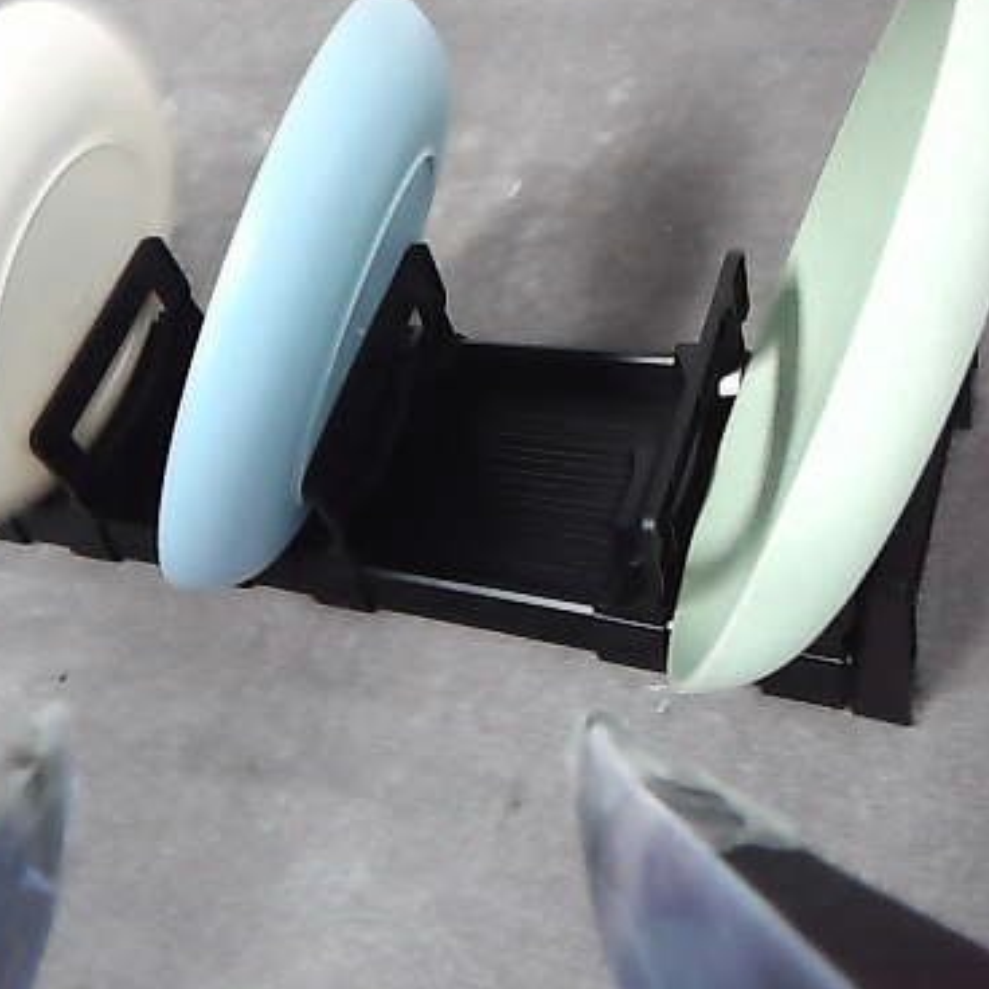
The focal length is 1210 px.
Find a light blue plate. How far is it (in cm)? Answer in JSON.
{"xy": [339, 197], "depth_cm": 30.5}
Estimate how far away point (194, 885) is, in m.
0.40
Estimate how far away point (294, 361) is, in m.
0.31
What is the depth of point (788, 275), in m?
0.40
